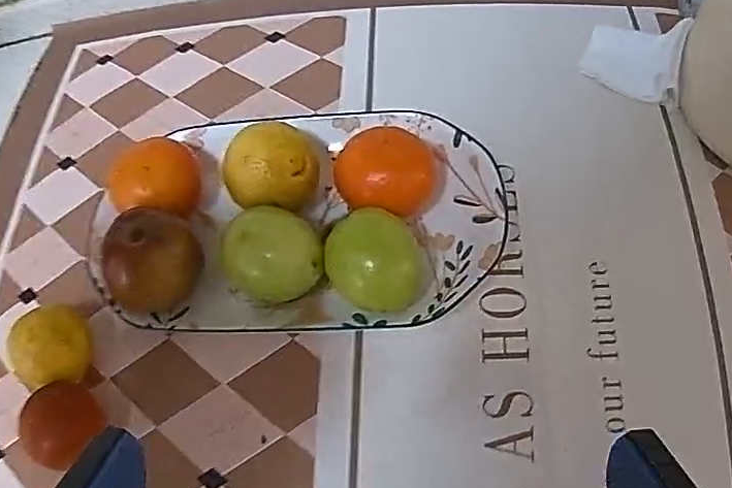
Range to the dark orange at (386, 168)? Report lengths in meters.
0.379 m
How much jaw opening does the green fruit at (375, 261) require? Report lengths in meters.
0.054 m
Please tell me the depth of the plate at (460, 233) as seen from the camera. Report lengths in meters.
0.402 m
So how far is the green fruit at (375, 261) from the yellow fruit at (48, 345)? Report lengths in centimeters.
20.8 cm
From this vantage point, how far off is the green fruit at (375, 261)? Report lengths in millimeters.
350 mm
